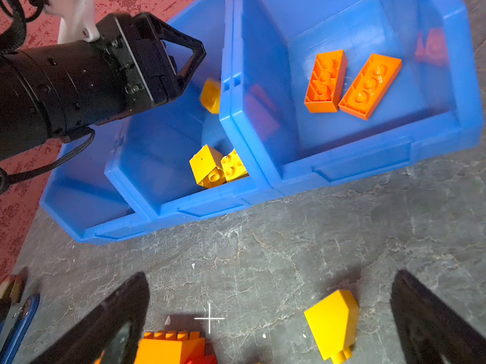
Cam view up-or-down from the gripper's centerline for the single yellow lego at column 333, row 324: down
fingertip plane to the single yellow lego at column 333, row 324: 1.5 inches
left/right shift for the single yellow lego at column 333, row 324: right by 1.9 inches
